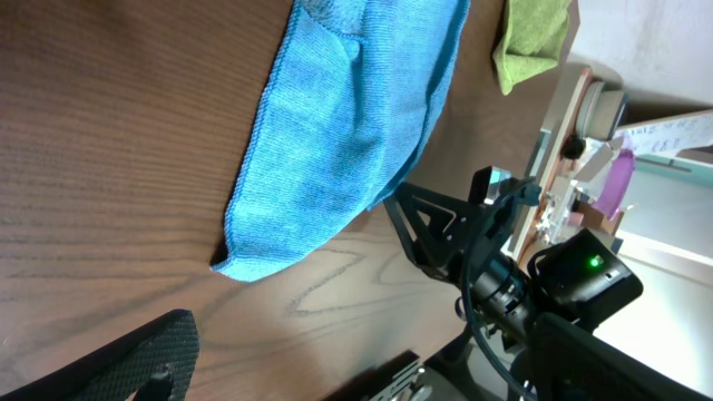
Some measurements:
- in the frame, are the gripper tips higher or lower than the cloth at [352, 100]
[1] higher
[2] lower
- 2
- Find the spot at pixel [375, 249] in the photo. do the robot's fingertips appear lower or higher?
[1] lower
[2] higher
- 1
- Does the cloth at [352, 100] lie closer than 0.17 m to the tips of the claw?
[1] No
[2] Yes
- 1
